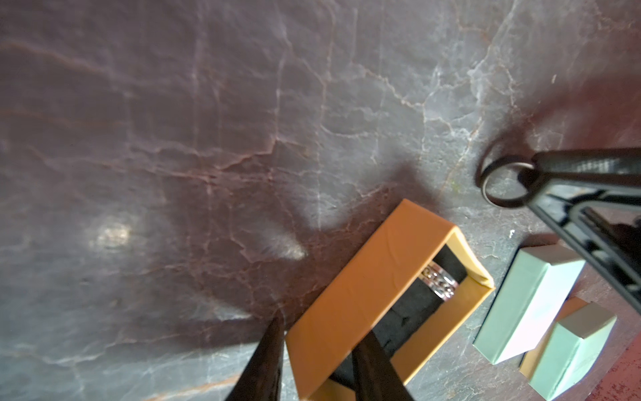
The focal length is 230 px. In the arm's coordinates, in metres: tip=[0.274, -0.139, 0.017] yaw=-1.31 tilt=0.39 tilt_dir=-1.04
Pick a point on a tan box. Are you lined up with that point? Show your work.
Tan box: pixel (367, 288)
Spot straight below the gripper: (318, 326)
Gap right in the picture ≈ 0.015 m
Gap up in the picture ≈ 0.023 m
Picture right, in the arm's axes = (cos(yaw), sin(yaw)) = (cos(-1.31), sin(-1.31)) = (0.258, -0.966)
Picture up, in the arm's axes = (-sin(yaw), cos(yaw)) = (0.966, 0.258)
Move = gap right · picture right + gap up · picture up = 0.015 · (0.258, -0.966) + 0.023 · (0.966, 0.258) = (0.026, -0.009) m
Goal = tip + move = (0.274, -0.139) + (0.026, -0.009) = (0.300, -0.148) m
Distance to move = √(0.026² + (-0.009)²) = 0.028 m
Lined up (within 0.02 m)? 0.028 ≥ 0.02, so no
